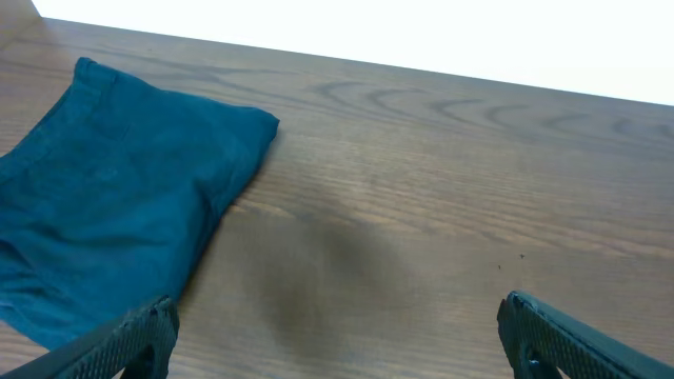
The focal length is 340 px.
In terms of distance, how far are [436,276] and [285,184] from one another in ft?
0.725

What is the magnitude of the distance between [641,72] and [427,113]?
408 mm

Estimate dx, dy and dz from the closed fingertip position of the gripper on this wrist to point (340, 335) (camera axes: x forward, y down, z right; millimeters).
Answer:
(257, 116, 2)

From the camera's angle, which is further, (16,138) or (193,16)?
(193,16)

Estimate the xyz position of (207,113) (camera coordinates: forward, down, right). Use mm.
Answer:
(394, -89, -152)

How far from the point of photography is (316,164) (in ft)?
1.572

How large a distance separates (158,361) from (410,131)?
0.498 m

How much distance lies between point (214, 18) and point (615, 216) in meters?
0.707

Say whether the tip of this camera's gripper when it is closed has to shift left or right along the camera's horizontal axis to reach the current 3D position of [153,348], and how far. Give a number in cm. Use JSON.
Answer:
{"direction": "left", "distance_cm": 4.5}

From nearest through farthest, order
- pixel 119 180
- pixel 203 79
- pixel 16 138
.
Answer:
1. pixel 119 180
2. pixel 16 138
3. pixel 203 79

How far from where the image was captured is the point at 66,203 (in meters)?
0.334

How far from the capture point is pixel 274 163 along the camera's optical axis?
0.473 metres

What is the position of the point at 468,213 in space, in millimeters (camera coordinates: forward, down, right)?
(459, 31, 172)

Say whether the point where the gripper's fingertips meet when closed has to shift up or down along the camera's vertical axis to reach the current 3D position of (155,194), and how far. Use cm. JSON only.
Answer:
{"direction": "up", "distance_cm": 3.0}

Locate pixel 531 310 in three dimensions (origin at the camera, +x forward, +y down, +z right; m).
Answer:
(0.081, 0.029, 0.046)

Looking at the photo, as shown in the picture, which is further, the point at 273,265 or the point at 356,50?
the point at 356,50

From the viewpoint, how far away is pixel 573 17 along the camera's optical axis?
1.774 ft

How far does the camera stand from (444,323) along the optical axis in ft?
1.216

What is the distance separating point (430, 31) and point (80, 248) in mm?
572

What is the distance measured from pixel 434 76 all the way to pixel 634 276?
1.397 feet

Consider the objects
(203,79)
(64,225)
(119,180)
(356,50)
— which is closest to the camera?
(64,225)

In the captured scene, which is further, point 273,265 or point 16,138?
point 16,138

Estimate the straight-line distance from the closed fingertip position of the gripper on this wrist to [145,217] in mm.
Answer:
291

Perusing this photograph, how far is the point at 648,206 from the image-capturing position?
50.1cm

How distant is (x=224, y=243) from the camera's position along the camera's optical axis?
39.7cm

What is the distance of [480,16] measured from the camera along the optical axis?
21.72 inches

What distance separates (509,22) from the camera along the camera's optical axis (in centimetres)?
55.6
